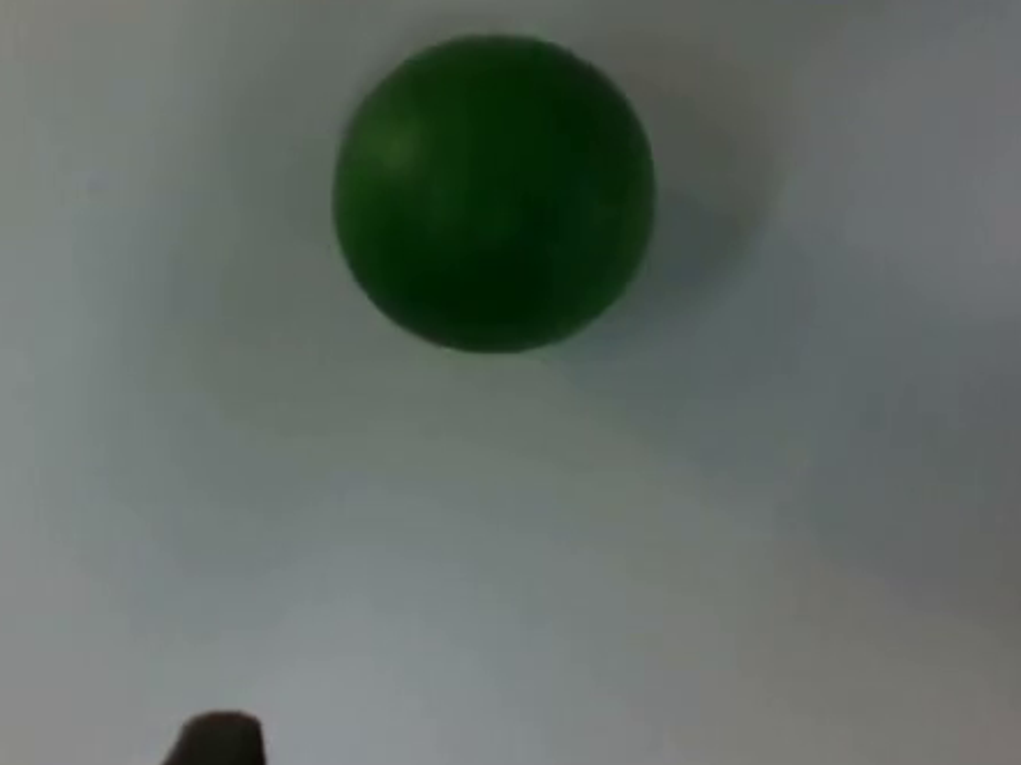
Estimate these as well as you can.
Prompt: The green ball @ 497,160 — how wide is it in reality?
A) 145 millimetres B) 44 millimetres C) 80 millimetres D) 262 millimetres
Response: B

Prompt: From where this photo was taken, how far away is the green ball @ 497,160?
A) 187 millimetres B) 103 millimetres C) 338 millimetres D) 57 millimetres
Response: A

